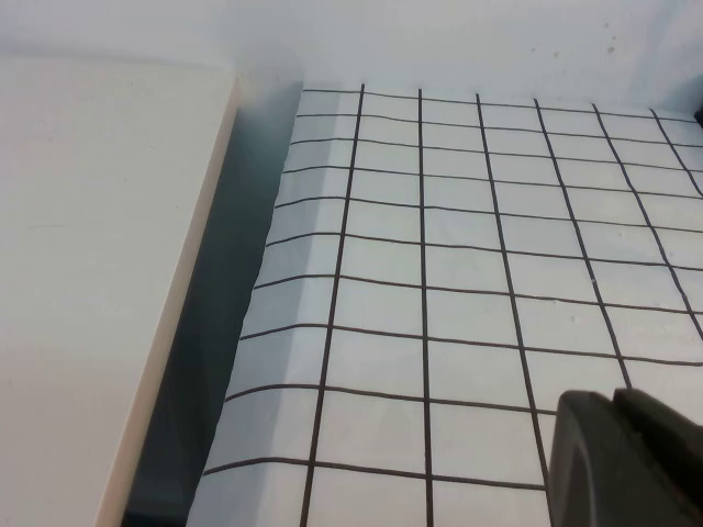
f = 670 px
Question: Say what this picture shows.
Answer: It shows a white surface marked with a grid of black lines, with a plain pale panel to its left and part of a dark gripper in the lower right corner.

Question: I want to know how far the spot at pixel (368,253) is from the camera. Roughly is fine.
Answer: 45 centimeters

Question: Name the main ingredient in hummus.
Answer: Chickpeas

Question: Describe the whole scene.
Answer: A white surface with a black grid pattern fills most of the view, and its left side curves down toward a dark gap. Beyond the gap is a plain, pale flat surface, and a pale wall runs along the back. Part of a dark gripper is visible at the lower right, and nothing is resting on the open part of the grid.

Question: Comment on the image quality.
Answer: The image is fairly soft, with a slightly hazy, bluish look.

